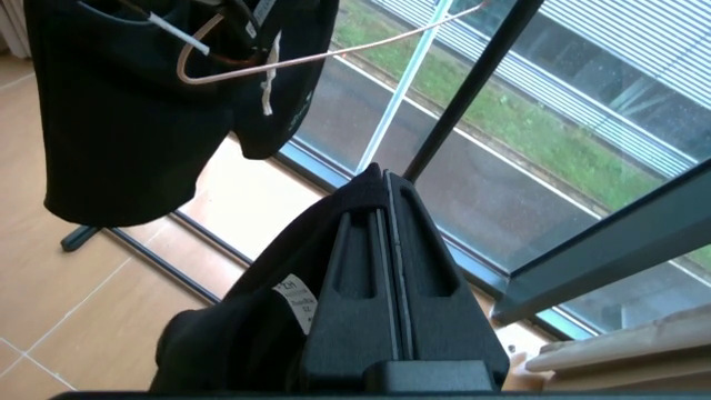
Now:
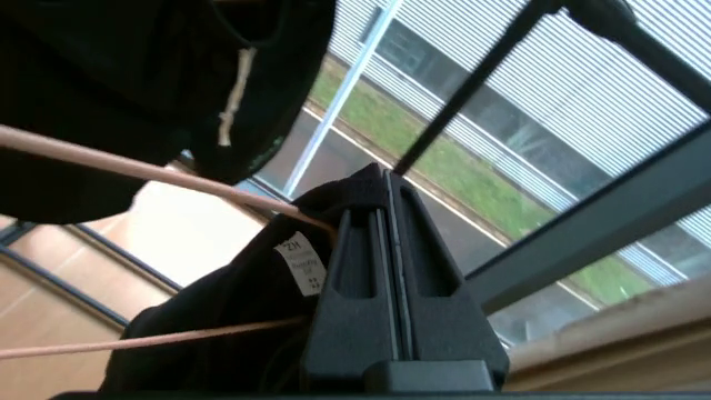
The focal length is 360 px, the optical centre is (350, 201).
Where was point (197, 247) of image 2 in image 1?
[266, 222]
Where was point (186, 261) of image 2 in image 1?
[256, 236]
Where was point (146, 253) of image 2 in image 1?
[221, 229]
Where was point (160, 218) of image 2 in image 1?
[233, 196]
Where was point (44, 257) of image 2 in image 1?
[137, 231]
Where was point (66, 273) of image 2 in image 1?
[154, 246]
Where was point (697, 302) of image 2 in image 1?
out of view
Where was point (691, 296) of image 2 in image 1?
out of view
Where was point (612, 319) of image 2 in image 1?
out of view
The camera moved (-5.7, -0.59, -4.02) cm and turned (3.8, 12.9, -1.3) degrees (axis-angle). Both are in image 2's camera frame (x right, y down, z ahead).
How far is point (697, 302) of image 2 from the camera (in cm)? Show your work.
In image 1: out of view, so can't triangulate
Estimated depth ≈ 81.7 cm
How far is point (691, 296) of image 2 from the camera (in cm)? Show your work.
In image 1: out of view, so can't triangulate
Estimated depth ≈ 82.9 cm
